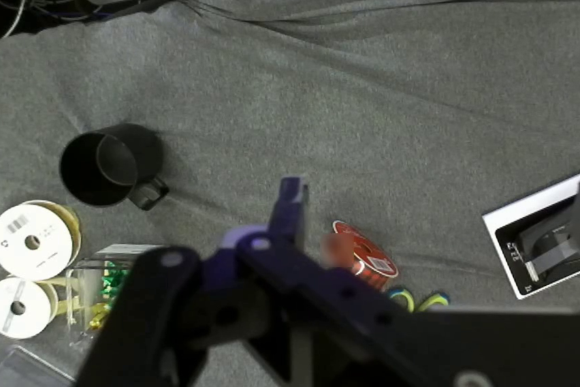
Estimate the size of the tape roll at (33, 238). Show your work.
Physical size ~ 10.1 cm
Edges: (3, 213), (61, 271)
Size in the image = sqrt((61 - 3)**2 + (271 - 213)**2) = 82 px
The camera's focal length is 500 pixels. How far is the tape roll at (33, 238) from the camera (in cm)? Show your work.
Depth = focal length * physical size / size in the image = 500 * 10.1 / 82 = 61.6 cm
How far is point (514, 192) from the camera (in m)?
0.652
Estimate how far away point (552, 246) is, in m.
0.630
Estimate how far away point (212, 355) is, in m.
0.679
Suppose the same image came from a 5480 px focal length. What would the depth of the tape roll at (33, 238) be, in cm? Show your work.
Depth = focal length * physical size / size in the image = 5480 * 10.1 / 82 = 675.0 cm
